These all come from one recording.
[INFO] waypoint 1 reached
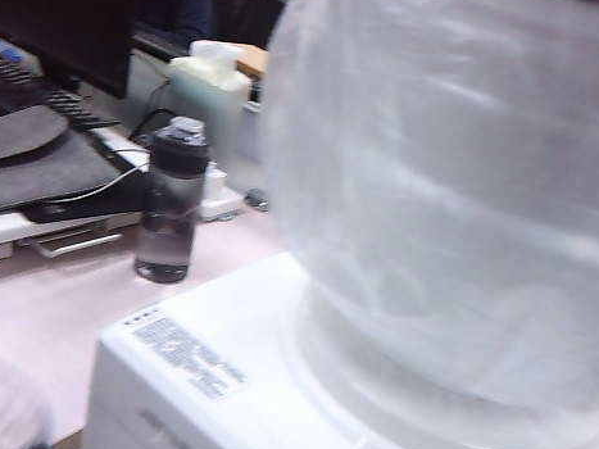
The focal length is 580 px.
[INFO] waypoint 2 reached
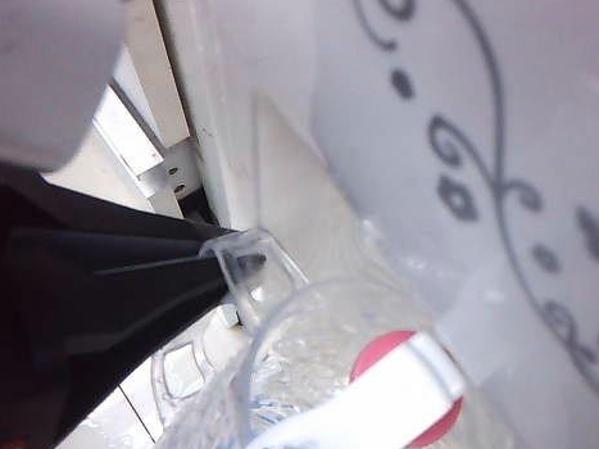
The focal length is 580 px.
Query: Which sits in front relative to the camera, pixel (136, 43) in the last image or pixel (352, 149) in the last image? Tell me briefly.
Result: Looks like pixel (352, 149) in the last image.
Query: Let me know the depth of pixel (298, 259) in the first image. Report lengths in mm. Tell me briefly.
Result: Looks like 301 mm.
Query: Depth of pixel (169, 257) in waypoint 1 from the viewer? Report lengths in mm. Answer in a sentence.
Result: It's roughly 758 mm from the lens.
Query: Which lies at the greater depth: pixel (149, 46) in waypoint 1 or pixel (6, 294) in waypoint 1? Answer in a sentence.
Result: Pixel (149, 46) in waypoint 1 is deeper.
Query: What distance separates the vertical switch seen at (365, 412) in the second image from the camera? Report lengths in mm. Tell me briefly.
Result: 93 mm from the camera.
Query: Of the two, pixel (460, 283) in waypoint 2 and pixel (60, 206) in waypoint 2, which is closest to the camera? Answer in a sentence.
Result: Pixel (460, 283) in waypoint 2 is the nearer one.
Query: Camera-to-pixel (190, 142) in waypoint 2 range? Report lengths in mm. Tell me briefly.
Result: 413 mm from the camera.
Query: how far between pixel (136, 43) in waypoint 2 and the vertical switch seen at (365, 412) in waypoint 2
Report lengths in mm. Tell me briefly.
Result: Roughly 267 mm.
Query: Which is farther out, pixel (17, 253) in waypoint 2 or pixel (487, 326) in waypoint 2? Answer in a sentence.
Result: My answer is pixel (17, 253) in waypoint 2.
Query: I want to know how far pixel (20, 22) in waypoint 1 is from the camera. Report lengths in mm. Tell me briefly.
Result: Depth: 1050 mm.
